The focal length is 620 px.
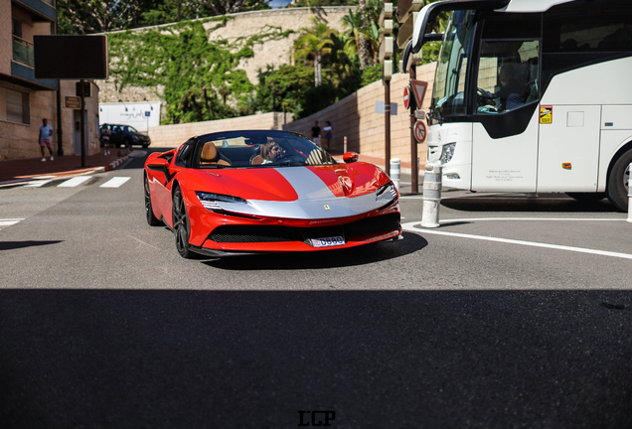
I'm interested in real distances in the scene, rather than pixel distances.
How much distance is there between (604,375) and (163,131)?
192ft

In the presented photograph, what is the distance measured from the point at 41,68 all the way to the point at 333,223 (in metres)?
21.2

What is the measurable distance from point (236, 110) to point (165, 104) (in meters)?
8.55

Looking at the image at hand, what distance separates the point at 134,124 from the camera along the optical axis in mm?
61875

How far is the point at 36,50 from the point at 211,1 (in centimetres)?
4676

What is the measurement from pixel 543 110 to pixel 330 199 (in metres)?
5.67

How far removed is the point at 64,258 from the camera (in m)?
5.82

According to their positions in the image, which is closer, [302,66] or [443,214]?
[443,214]

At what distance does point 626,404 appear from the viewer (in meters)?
2.42

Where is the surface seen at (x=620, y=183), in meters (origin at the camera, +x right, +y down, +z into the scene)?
(4.67, -0.48, 9.49)

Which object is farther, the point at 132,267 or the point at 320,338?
the point at 132,267

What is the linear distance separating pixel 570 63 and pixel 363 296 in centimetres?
704

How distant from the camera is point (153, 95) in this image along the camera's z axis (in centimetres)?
6178

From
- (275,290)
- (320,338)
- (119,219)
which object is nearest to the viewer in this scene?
(320,338)

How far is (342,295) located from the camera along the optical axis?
13.9ft

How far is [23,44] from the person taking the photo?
90.8 feet

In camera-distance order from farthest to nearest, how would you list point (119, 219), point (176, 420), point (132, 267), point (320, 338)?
point (119, 219), point (132, 267), point (320, 338), point (176, 420)

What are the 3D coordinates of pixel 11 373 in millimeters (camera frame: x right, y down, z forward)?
(-1375, 720, 2795)

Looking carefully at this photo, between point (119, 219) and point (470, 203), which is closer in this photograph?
point (119, 219)

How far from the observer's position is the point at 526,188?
9609 mm

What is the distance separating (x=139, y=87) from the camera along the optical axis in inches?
2431

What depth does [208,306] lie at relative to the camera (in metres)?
4.00

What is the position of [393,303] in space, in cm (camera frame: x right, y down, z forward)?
(50, 58, 401)
